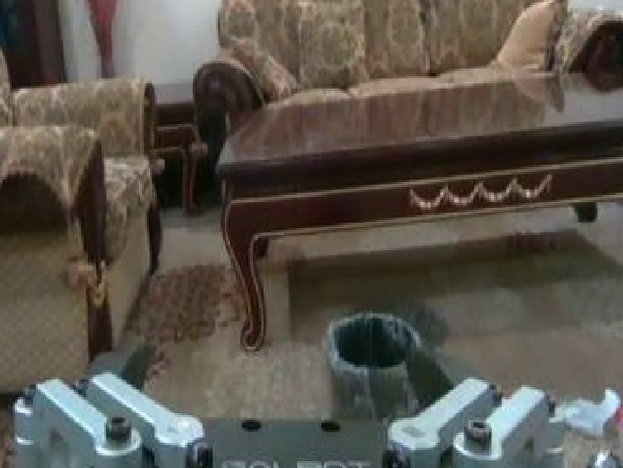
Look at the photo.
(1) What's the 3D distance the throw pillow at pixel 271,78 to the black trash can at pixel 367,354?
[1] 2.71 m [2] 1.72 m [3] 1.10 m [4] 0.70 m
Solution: [2] 1.72 m
